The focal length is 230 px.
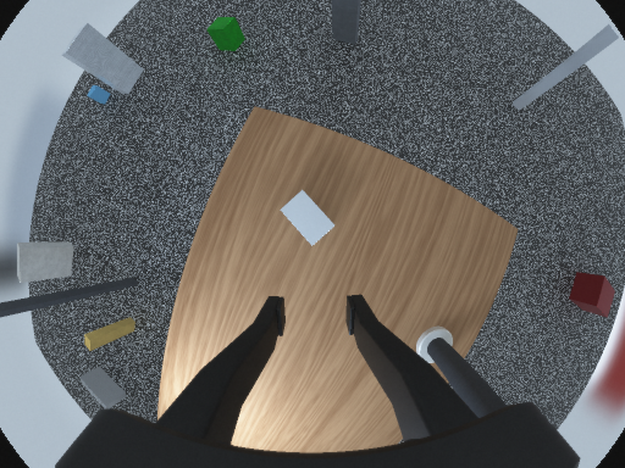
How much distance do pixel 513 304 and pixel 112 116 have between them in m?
3.90

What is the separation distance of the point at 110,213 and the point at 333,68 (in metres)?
2.13

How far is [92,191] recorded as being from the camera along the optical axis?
1472 mm

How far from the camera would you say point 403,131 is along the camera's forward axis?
1.25 meters

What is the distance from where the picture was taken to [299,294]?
468 mm

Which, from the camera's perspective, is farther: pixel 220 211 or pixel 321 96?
pixel 321 96

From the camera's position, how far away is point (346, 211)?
462 millimetres

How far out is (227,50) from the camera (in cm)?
135.3

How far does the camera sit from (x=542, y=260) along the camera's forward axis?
1.13 metres

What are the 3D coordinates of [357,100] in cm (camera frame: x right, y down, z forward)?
(28.4, -85.2, 127.1)

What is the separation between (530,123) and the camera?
114.0cm

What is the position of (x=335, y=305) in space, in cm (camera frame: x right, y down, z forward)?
(4.7, 15.0, 46.2)

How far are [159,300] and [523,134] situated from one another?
310.4cm

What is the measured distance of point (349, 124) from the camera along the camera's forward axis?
1274mm

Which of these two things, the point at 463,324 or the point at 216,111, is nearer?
the point at 463,324

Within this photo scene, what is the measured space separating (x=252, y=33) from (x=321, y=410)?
7.746 feet

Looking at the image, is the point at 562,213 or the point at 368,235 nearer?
the point at 368,235

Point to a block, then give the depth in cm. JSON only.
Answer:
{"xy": [308, 217], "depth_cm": 41.4}
